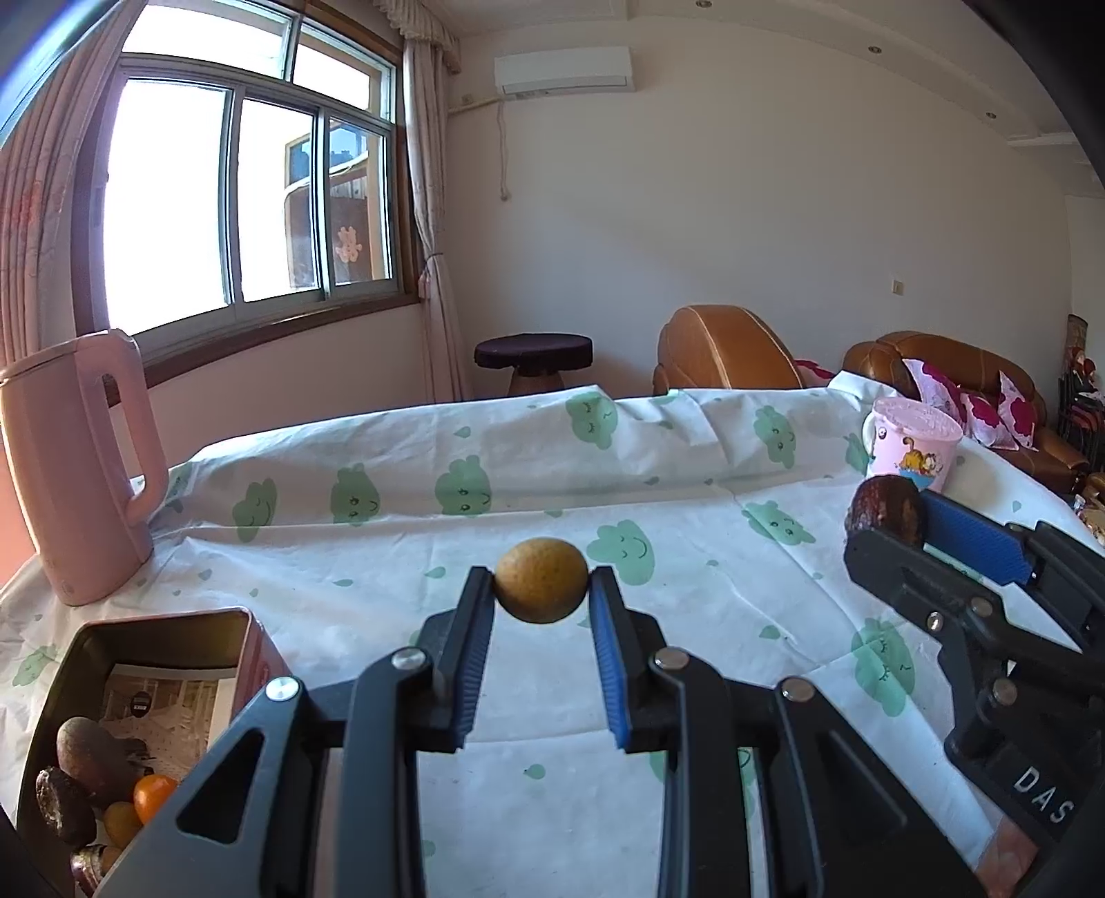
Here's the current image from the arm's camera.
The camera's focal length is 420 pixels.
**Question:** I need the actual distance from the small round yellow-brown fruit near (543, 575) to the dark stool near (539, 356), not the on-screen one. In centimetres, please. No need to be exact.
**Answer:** 189

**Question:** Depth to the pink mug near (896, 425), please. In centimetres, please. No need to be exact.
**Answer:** 26

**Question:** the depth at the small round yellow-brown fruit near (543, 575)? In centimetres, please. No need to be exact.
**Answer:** 11

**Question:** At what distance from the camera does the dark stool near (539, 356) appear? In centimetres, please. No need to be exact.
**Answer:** 191

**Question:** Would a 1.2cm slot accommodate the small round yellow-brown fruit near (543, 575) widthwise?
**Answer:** no

